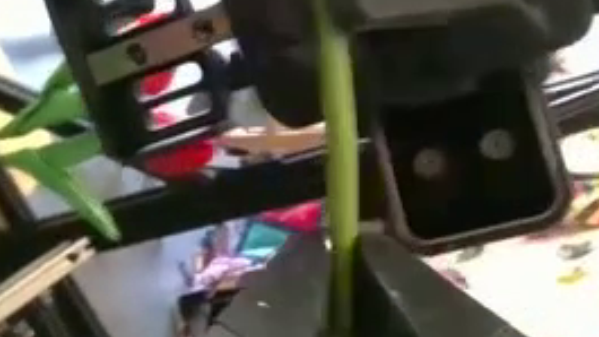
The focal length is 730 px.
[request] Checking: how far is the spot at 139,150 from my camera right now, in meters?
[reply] It's about 0.203 meters away.
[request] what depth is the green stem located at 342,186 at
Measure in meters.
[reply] That's 0.103 meters.
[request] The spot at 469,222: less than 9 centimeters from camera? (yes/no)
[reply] no
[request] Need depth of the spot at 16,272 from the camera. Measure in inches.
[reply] Roughly 25.8 inches from the viewpoint.
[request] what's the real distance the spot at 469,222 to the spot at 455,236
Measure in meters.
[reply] I'd say 0.007 meters.
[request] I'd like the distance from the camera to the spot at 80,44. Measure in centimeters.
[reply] It's roughly 19.8 centimeters from the lens.
